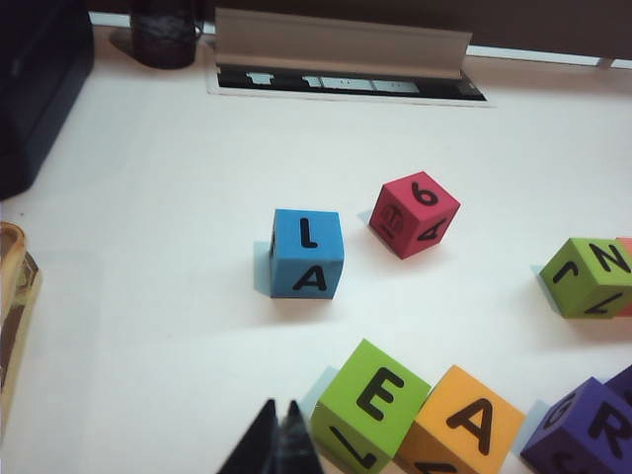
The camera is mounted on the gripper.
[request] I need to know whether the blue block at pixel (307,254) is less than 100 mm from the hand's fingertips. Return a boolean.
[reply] false
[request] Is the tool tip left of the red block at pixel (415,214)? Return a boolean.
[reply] true
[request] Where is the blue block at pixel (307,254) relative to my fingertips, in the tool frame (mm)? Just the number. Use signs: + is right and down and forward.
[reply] (-5, 87, 211)
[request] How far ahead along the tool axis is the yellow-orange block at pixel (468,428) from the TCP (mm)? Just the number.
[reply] 106
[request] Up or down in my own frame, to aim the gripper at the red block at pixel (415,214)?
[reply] down
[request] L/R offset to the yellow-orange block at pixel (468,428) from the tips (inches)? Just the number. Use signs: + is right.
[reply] 3.5
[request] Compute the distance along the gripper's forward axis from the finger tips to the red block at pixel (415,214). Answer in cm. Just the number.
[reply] 27.1
